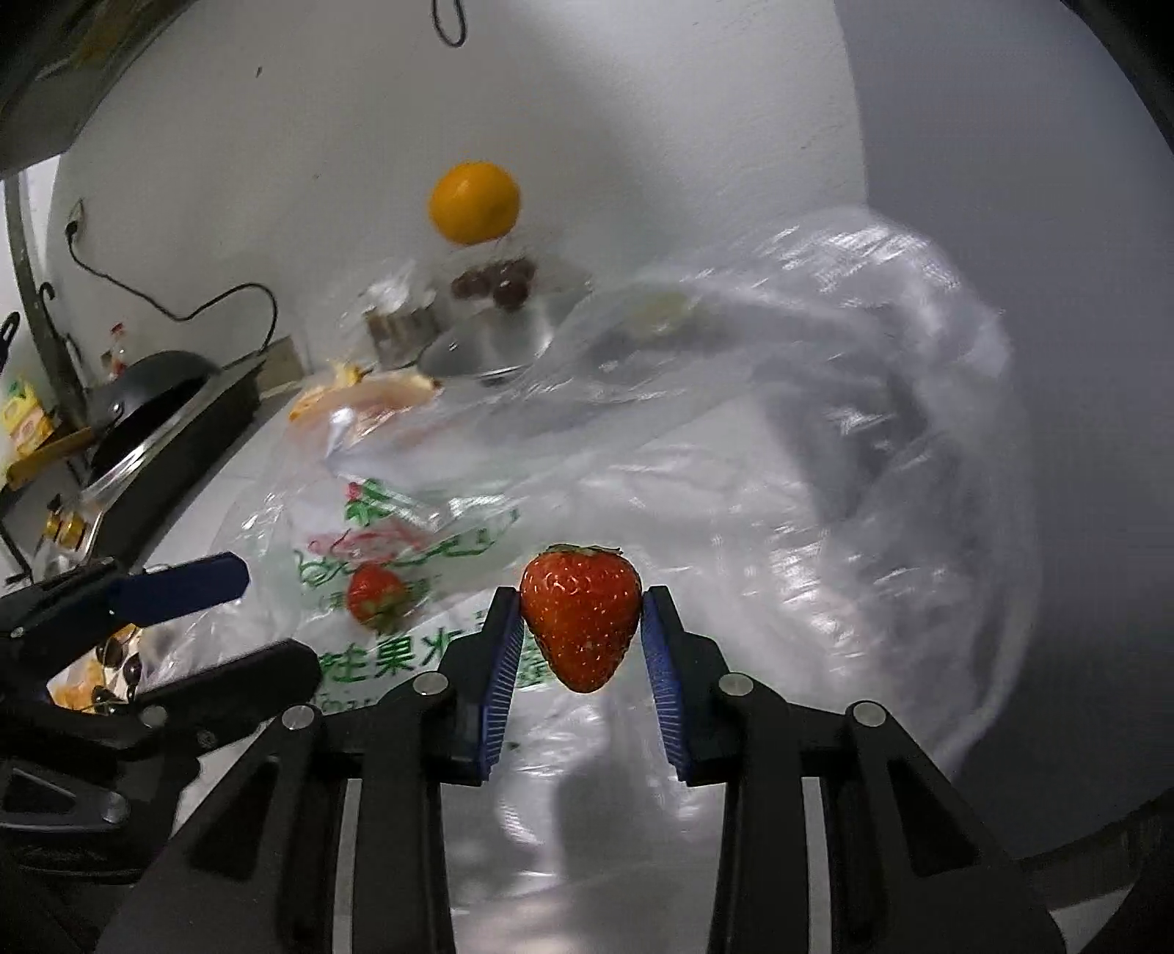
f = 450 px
**Question:** How wide is the red strawberry, so I know how far to open the claw? Answer in mm. No need to be exact. Leave out the unit.
**Answer:** 32

**Question:** What depth would a depth sensor at the camera report for the red strawberry? Answer in mm. No need to be exact. Leave out the unit.
**Answer:** 109

